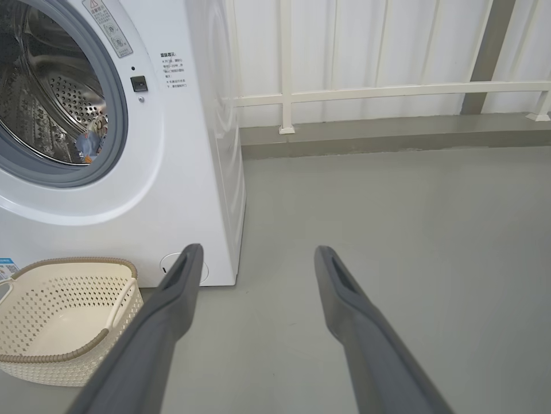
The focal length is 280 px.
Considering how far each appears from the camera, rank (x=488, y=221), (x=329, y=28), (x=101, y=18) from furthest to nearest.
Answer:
(x=329, y=28) > (x=488, y=221) > (x=101, y=18)

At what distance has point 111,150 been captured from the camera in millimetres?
459

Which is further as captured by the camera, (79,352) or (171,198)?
(171,198)

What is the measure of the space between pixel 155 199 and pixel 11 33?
500mm

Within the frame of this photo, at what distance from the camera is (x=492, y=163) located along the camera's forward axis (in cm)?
112.0

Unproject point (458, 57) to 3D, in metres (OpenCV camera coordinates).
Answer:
(0.757, -0.615, 1.207)

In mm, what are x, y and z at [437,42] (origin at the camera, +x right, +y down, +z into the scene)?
(654, -662, 1174)

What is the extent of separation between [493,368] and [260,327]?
400 mm

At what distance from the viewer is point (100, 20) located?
35.4 centimetres

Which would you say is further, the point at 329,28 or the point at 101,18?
the point at 329,28

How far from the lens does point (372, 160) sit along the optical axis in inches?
47.57

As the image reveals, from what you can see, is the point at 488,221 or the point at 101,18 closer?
the point at 101,18

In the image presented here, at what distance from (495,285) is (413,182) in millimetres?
469

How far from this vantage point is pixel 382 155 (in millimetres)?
1245

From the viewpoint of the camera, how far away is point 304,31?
1127mm

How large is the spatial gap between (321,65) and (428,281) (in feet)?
3.091

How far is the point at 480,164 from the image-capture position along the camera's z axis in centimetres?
111.9

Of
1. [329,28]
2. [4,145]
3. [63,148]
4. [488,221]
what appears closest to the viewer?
[4,145]

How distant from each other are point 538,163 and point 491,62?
45.5 cm

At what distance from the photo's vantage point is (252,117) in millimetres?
1311

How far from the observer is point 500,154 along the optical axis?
1.176 meters

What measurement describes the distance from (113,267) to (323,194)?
0.688 metres

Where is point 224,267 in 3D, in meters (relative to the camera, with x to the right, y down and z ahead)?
(-0.109, 0.130, 0.602)
